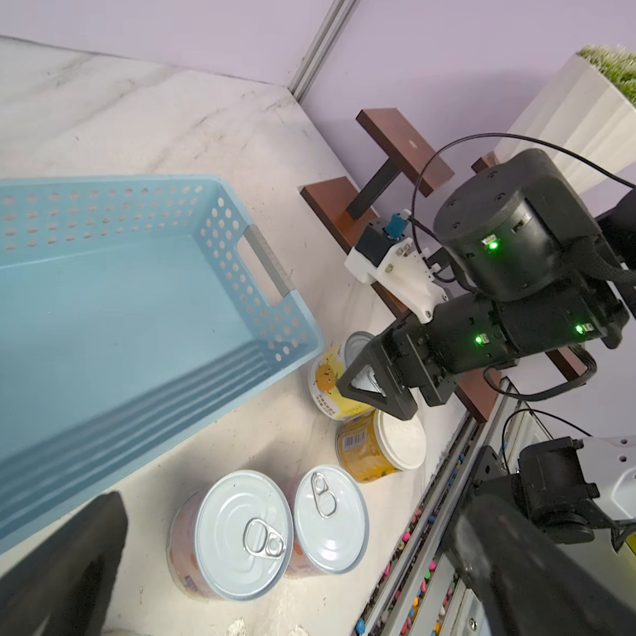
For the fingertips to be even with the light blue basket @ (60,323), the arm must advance 205 millimeters.
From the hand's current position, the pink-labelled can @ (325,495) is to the right.
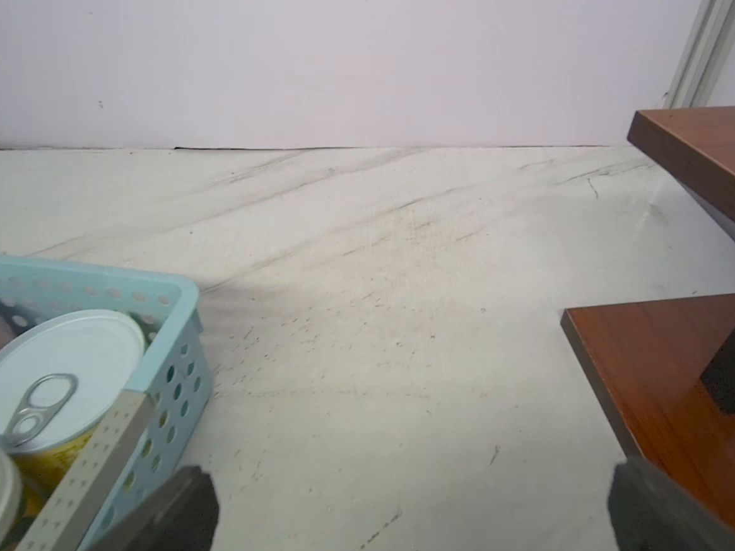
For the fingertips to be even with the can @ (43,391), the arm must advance 88 millimeters.
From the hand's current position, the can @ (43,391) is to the left.
